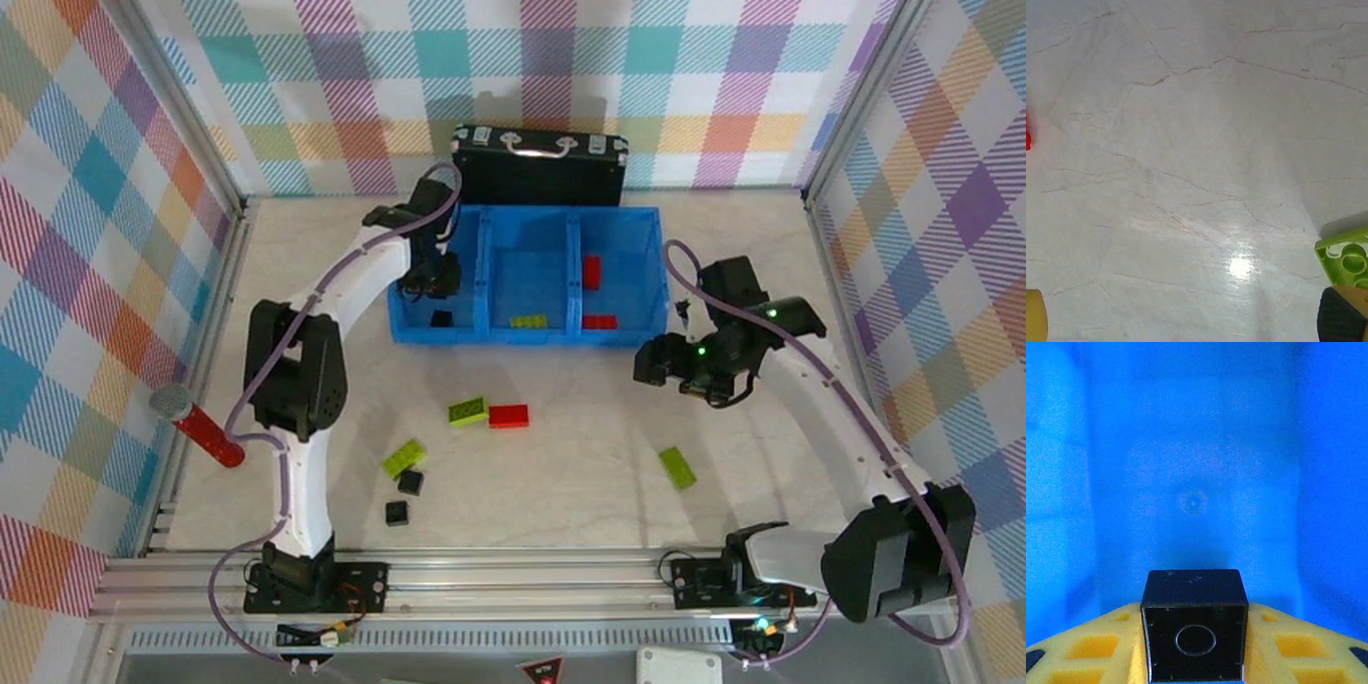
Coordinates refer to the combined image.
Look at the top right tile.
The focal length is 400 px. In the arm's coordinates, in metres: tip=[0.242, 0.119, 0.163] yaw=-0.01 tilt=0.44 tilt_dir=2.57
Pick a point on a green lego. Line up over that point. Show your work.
Green lego: at (1354, 260)
Where the gripper would land: (1280, 163)
Error right in the picture ~ 0.043 m
Error up in the picture ~ -0.050 m
Picture right, in the arm's axes = (cos(yaw), sin(yaw)) = (cos(-0.01), sin(-0.01)) = (1.000, -0.010)
Picture up, in the arm's axes = (-sin(yaw), cos(yaw)) = (0.010, 1.000)
Move = error right * picture right + error up * picture up = 0.043 * (1.000, -0.010) + (-0.050) * (0.010, 1.000) = (0.042, -0.050) m
Target = tip + move = (0.242, 0.119) + (0.042, -0.050) = (0.284, 0.069) m
Distance to move = sqrt(0.042**2 + (-0.050)**2) = 0.065 m
Lined up already (within 0.02 m)? 0.065 >= 0.02, so no
